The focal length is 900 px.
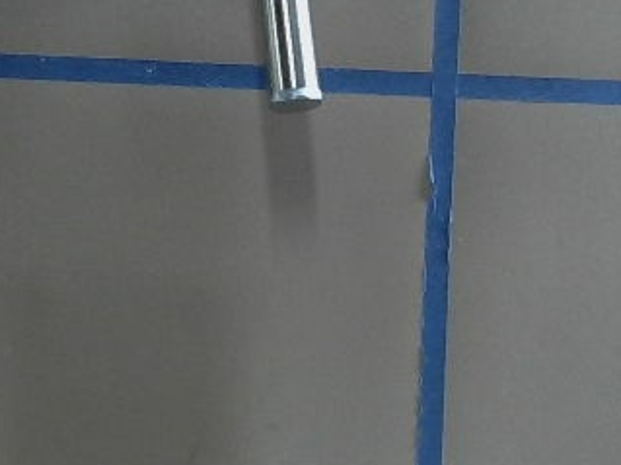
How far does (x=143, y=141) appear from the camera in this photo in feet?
1.173

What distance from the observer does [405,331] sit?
0.357 m

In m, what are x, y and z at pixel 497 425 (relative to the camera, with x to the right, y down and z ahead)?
(0.073, 0.075, 0.357)

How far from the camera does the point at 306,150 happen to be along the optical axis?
357 mm

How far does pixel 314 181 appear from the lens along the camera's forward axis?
35.7 centimetres

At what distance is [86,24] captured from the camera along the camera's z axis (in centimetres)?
35.7

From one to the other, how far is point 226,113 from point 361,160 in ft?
0.186

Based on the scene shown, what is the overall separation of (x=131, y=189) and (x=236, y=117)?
1.99 inches

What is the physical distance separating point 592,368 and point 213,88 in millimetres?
187

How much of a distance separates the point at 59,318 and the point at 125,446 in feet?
0.185

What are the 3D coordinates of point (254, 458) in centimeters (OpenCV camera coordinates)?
(-2.2, 8.8, 35.8)

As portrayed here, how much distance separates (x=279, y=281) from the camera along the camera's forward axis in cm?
35.7

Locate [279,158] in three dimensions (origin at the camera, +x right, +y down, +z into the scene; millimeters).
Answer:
(-12, -30, 357)

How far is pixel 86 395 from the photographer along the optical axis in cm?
35.8

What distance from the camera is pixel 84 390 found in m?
0.358

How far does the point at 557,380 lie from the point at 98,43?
0.226m

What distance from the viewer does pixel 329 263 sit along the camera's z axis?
35.7 centimetres

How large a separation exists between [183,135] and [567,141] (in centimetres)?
15.3
